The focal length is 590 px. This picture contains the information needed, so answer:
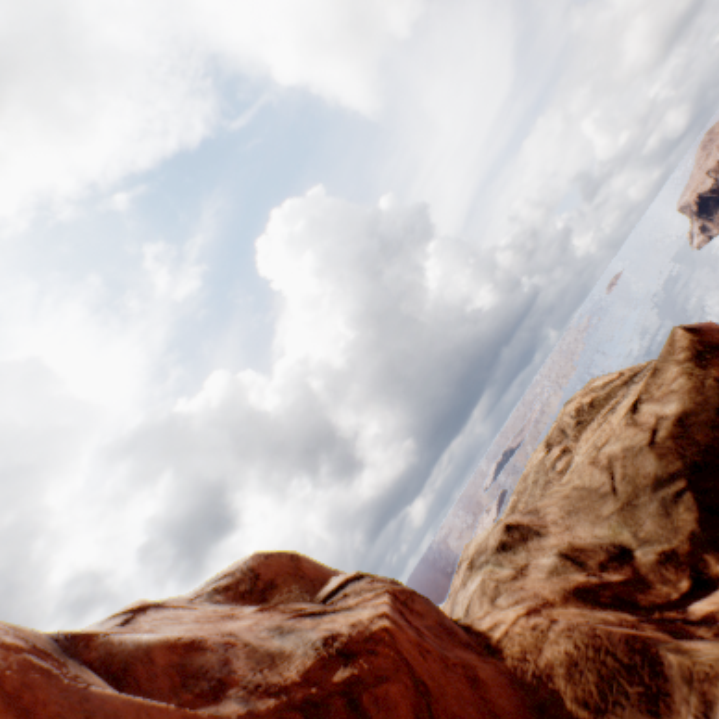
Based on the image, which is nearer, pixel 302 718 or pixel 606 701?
pixel 302 718

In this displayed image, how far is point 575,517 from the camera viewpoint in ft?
33.7

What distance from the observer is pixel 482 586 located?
9.46 metres

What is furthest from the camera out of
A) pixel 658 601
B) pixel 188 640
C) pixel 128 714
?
pixel 658 601

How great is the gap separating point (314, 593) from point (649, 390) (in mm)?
6506

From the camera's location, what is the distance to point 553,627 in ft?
21.5

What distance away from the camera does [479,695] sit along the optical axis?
5.78 meters

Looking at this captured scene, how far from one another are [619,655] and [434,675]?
1.74 m

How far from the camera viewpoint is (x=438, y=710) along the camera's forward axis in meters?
5.03

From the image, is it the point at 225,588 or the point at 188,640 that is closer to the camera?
the point at 188,640

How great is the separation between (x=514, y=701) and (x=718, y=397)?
222 inches

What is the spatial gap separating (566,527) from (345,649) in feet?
19.4

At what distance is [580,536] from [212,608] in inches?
227

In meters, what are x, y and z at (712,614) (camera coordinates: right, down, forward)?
(3.99, 2.81, 6.55)

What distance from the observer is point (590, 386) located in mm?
14791

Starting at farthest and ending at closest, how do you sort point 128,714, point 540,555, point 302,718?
1. point 540,555
2. point 302,718
3. point 128,714

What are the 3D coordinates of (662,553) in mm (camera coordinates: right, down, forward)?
(4193, 2607, 8010)

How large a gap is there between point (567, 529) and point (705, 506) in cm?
271

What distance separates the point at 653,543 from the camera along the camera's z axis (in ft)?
27.9

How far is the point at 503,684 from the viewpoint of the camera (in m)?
6.05

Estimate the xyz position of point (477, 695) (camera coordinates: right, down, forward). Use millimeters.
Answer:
(1144, 3062, 5776)

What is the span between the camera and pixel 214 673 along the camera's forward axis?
549cm

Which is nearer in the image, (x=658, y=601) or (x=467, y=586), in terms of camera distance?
(x=658, y=601)
